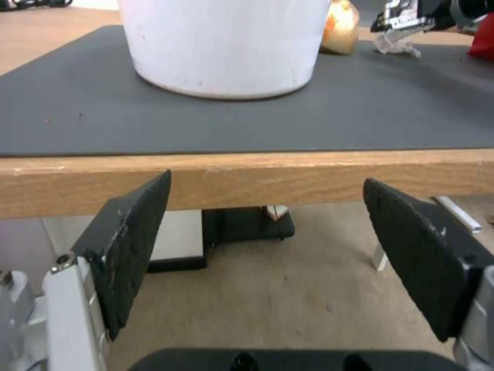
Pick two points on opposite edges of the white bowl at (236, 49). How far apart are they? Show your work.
Real size ≈ 17.3 cm
Edge pixels: (129, 49), (318, 49)
Size in pixels = 318 - 129 = 189 px
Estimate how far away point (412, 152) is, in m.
0.18
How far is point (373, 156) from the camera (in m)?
0.17
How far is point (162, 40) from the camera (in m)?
0.19
